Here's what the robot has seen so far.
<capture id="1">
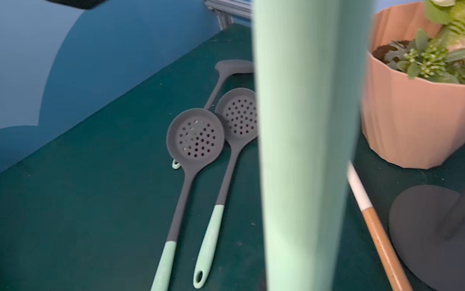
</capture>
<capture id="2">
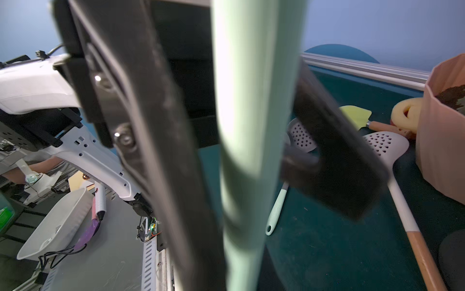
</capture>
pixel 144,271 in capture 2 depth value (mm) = 428
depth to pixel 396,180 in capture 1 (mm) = 370
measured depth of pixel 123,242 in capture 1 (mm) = 445
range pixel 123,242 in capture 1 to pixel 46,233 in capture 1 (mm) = 146
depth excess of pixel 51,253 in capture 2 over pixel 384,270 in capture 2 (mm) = 336
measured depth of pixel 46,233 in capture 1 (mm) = 499
